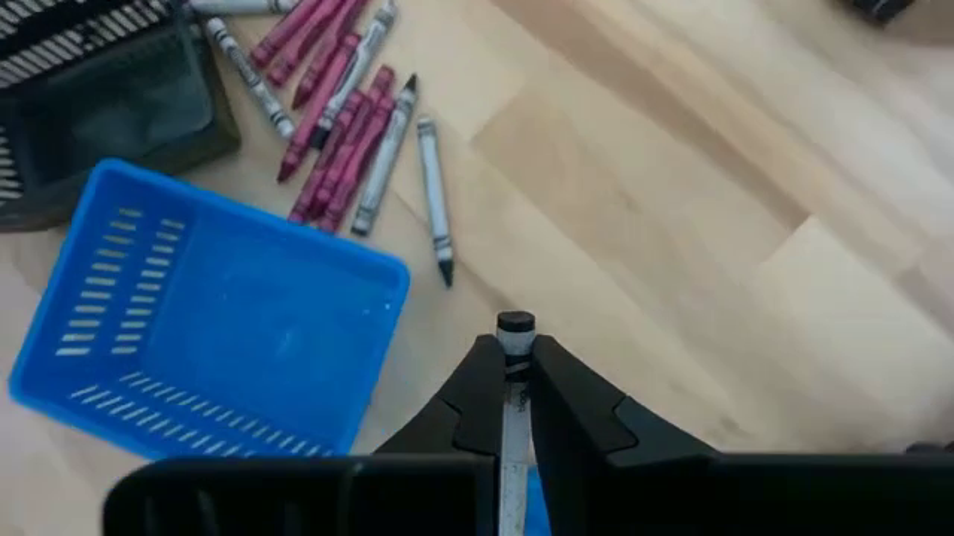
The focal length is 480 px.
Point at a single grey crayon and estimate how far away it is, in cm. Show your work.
Pixel: (434, 197)
Edges: (424, 118), (448, 286)
Span in pixels = sqrt((448 - 424)^2 + (286 - 118)^2) = 170 px
Real span ≈ 8.9 cm
Distance from the camera = focal length * real span / span in pixels = 480 * 8.9 / 170 = 25.1 cm
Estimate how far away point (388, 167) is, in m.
0.255
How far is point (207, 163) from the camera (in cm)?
26.8
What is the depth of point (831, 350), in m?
0.232
